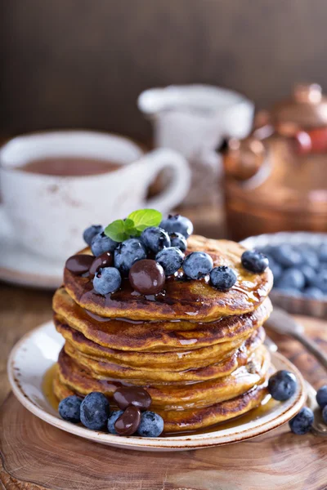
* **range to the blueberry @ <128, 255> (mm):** 483
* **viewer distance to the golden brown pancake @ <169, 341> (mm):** 472
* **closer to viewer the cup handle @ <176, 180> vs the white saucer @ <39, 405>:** white saucer
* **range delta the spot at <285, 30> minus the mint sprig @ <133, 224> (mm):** 494
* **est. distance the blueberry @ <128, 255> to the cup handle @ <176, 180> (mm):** 277
